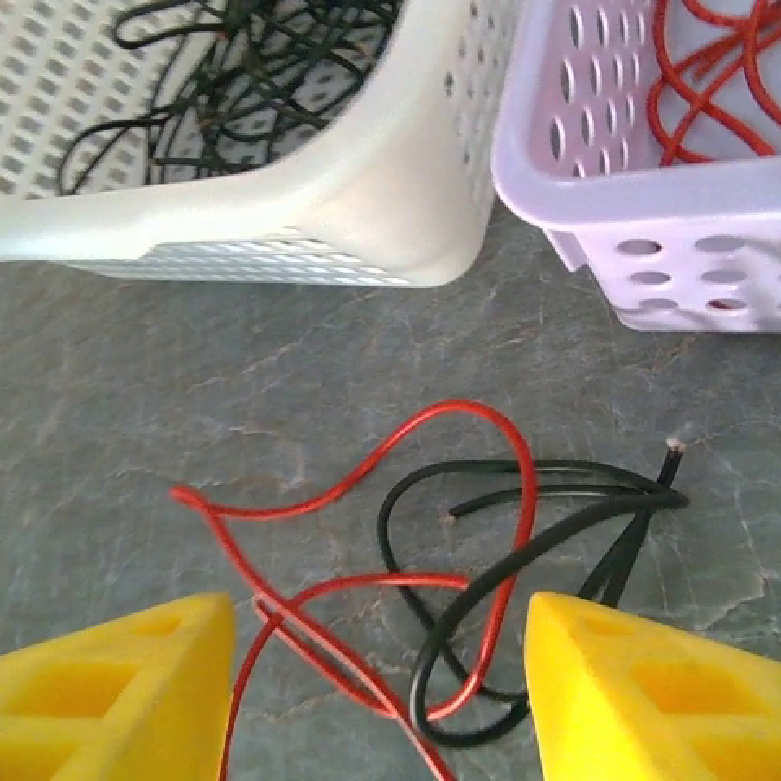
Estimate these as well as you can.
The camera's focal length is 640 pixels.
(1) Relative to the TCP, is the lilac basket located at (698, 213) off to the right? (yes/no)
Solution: yes
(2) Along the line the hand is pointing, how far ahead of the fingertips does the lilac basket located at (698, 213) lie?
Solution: Something like 31 millimetres.
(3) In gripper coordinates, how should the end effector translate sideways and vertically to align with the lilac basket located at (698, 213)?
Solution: Move the gripper 49 millimetres to the right and 53 millimetres up.
